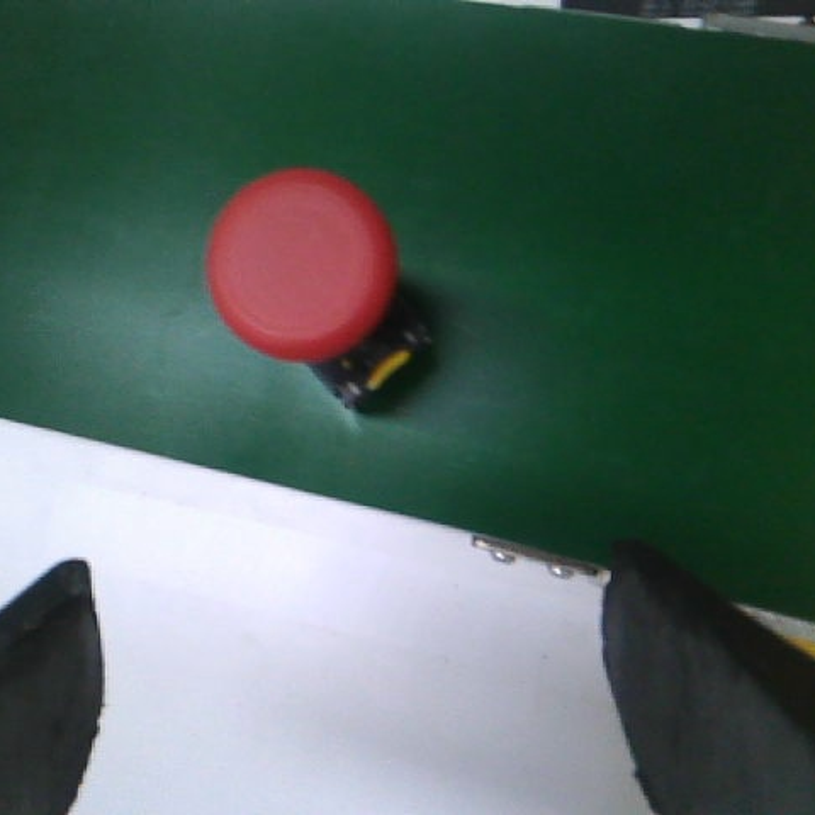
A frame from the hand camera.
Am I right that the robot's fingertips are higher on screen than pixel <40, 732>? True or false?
True.

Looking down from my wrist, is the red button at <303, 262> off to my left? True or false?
True

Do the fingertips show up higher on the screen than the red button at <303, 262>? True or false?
False.

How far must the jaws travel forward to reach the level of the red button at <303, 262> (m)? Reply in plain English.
The forward offset of the red button at <303, 262> from the gripper's fingertips along the tool axis is 0.06 metres.

